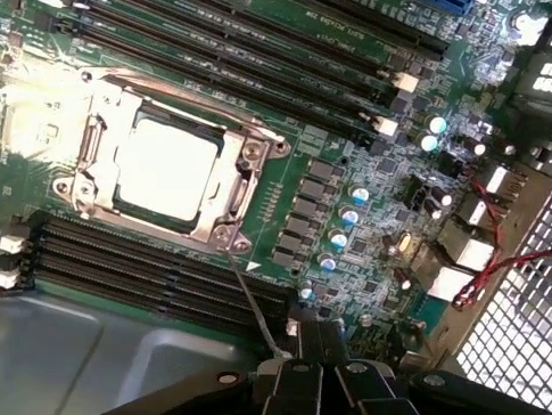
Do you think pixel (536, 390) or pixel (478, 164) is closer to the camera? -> pixel (536, 390)
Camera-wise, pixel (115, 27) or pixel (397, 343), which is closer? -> pixel (115, 27)
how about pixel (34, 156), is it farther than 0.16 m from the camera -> yes
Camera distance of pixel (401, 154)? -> 0.221 m
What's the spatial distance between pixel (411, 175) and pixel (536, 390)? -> 0.109 m
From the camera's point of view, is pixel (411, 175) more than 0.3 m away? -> no
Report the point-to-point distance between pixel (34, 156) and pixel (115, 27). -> 0.074 m
